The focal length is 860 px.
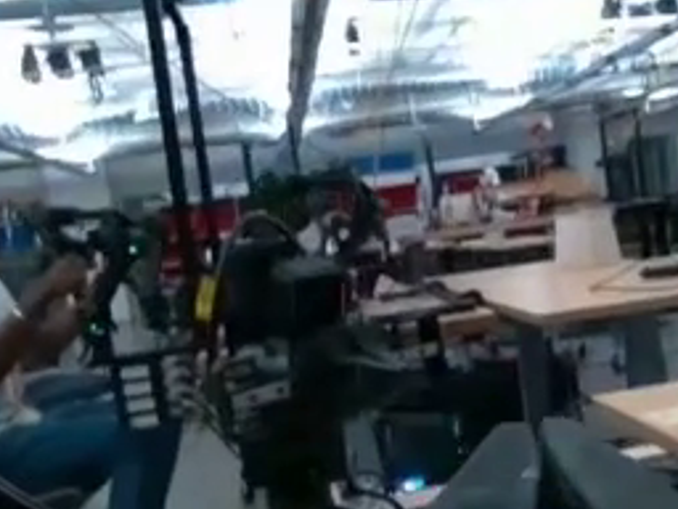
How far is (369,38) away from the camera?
211.62 inches

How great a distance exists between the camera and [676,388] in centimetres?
125.9

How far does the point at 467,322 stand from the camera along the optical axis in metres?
2.870

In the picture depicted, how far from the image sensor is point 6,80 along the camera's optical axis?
5394 millimetres

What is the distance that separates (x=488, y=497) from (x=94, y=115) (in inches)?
222.71

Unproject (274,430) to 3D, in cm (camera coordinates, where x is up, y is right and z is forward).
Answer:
(-12.3, -4.3, 59.9)

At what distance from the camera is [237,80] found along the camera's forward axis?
5.320 m

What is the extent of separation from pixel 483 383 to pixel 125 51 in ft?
11.369

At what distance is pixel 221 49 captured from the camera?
5281mm

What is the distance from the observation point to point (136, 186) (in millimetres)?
5521

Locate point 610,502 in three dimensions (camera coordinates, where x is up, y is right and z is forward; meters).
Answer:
(-0.023, 0.025, 0.076)

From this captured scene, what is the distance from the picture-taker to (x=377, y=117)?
535.8 centimetres

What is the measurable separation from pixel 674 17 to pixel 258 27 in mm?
2547

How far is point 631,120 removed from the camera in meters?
5.155

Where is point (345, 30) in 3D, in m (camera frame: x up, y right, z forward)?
(1.337, 0.063, 5.335)

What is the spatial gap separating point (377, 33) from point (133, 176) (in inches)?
68.00

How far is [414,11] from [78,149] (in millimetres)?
2200
